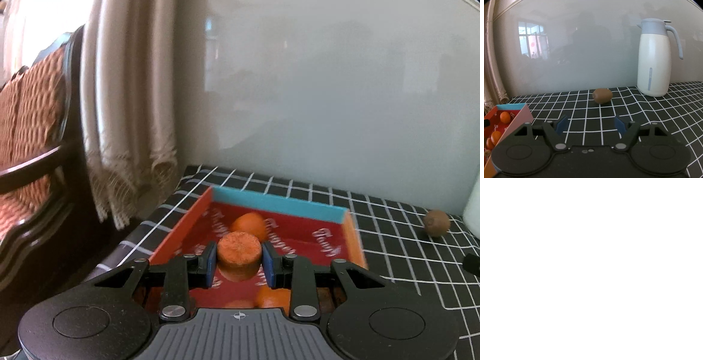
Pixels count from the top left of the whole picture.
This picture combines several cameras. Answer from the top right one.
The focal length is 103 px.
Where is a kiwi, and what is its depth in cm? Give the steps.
Location: (602, 97)
Edge pixels: (592, 96), (612, 96)
Apparent span = 612 − 592 = 20 px
Physical span ≈ 6.1 cm
Distance = focal length × physical span / apparent span = 103 × 6.1 / 20 = 31.4 cm
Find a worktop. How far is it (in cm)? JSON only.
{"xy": [655, 117], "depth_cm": 22.1}
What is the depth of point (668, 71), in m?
0.262
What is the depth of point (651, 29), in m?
0.229
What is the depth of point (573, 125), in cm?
24.1
